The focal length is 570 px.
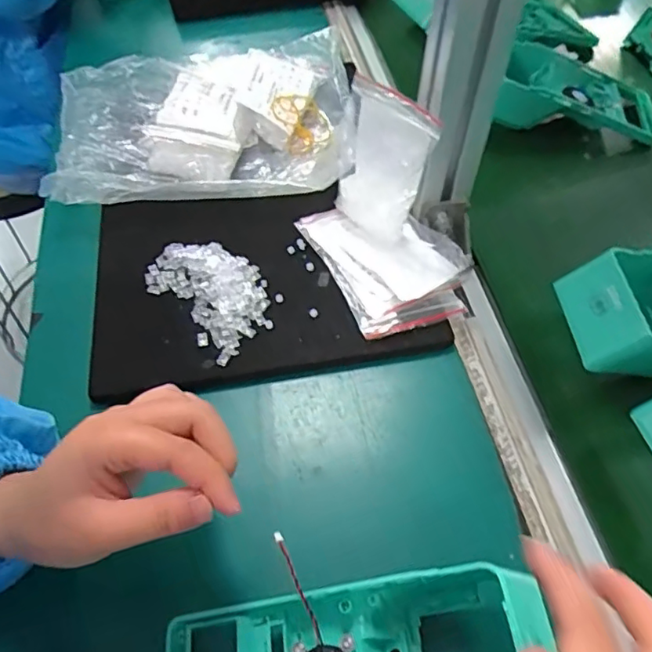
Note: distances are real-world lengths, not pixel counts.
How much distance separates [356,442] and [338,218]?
0.186 metres

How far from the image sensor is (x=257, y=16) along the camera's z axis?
26.78 inches

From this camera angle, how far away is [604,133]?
55.0 centimetres

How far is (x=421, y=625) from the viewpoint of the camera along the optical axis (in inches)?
11.72

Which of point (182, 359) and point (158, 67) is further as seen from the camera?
point (158, 67)

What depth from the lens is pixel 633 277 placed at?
413 mm

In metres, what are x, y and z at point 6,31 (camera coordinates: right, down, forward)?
(-0.381, -0.351, 0.680)

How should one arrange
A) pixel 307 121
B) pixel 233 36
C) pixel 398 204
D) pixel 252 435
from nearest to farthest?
1. pixel 252 435
2. pixel 398 204
3. pixel 307 121
4. pixel 233 36

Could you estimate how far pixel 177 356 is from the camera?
387mm

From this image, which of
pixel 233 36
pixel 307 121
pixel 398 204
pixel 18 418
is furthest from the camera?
pixel 233 36

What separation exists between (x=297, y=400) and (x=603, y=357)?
20.3cm

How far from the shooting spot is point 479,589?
11.67 inches

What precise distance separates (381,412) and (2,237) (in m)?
1.107

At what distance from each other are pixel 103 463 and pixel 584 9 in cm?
81.4

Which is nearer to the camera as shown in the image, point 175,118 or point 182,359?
point 182,359

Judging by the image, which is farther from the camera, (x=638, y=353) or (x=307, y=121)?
(x=307, y=121)

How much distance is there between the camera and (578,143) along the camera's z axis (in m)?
0.554

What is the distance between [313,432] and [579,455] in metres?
0.174

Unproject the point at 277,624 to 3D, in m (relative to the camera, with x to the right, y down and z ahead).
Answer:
(-0.025, 0.153, 0.292)

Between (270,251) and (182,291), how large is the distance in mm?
73

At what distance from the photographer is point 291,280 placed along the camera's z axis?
42.3cm

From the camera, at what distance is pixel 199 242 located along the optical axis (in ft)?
1.459

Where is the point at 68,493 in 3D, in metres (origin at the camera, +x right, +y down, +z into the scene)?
(-0.109, 0.071, 0.241)
